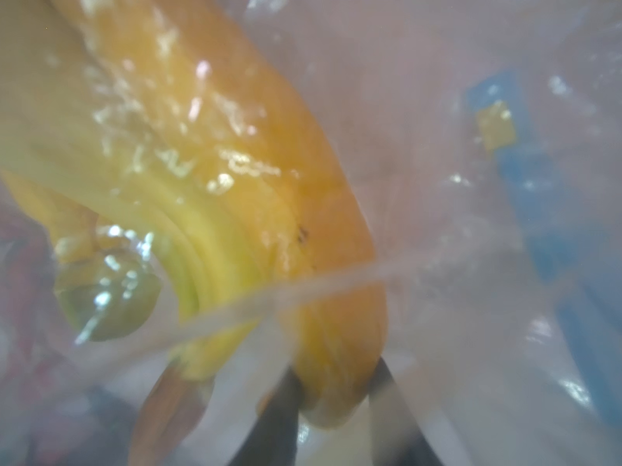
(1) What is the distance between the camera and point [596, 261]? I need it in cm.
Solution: 7.9cm
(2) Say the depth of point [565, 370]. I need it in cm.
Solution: 9.3cm
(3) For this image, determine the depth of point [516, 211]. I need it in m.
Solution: 0.087m
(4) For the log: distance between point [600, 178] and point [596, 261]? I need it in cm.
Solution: 2.6cm
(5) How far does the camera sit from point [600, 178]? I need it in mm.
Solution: 73mm
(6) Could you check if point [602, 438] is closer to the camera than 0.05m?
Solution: no
